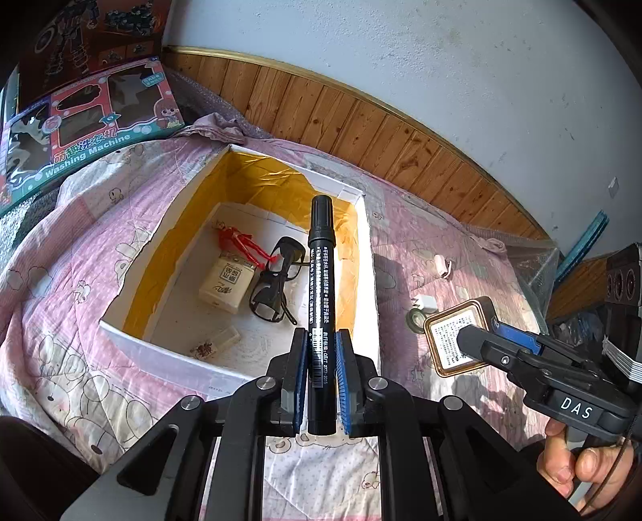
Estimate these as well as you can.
Cropping away the half of the image with the part of the cardboard box @ (157,319), which half would be kept, left or right?

right

To drag the cardboard box @ (157,319) toward the centre of the photo, which way should it be pulled, right or left?

right

